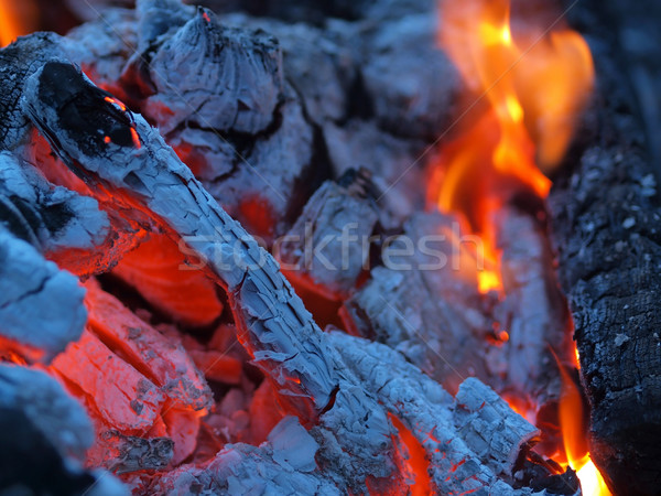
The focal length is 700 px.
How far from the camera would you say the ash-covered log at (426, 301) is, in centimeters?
37.1 cm.
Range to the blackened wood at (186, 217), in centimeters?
28.4 cm.
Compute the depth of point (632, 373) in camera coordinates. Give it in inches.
11.9 in.
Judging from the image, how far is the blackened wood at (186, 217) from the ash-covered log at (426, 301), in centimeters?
14.5 cm.
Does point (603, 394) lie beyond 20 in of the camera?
No.
